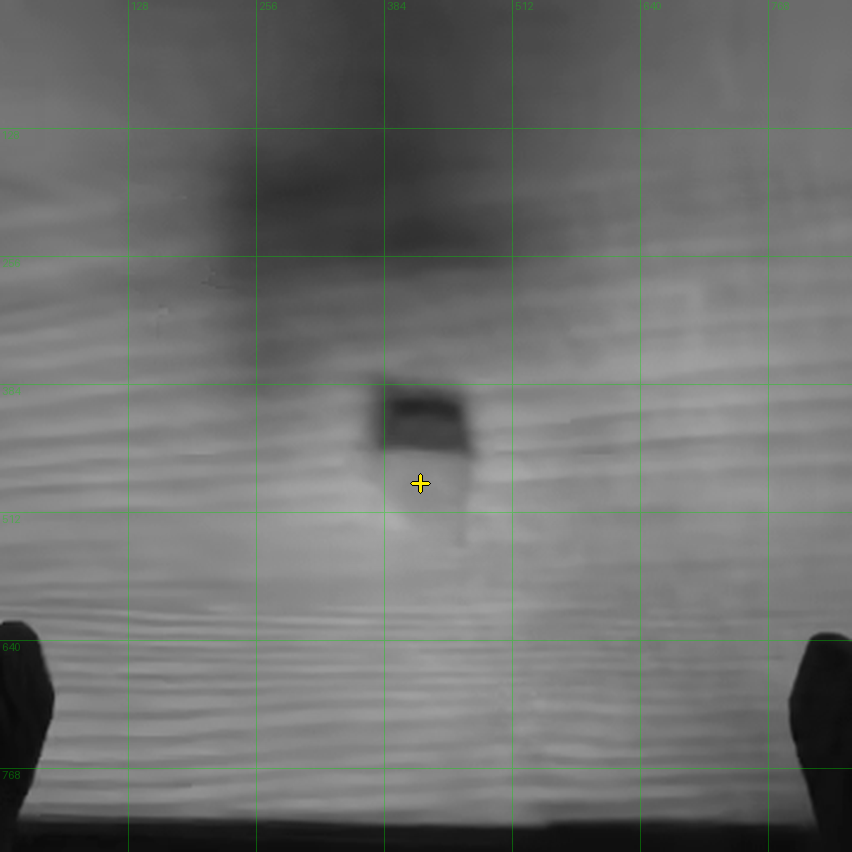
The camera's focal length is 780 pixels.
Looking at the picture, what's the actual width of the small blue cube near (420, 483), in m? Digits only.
0.027
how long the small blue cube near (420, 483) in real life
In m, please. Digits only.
0.041
